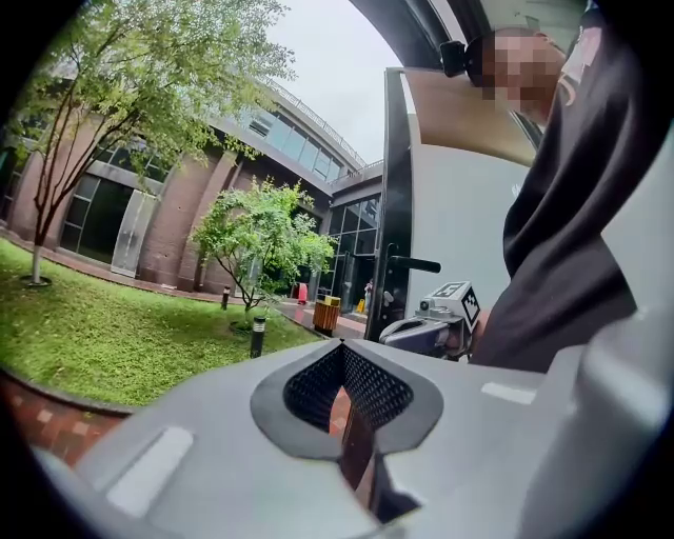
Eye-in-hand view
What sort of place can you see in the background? It is an outdoor grassy area beside a brick building with large windows.
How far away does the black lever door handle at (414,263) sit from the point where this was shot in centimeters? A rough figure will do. The range from the camera to the black lever door handle at (414,263) is 36 centimetres.
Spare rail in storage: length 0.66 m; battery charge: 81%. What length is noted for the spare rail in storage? The spare rail's length is noted as 0.66 m.
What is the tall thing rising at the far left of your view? It is a tree with slender trunks and green leaves.
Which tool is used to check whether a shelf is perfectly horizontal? A spirit level
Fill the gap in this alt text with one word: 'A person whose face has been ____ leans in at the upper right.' Pixelated
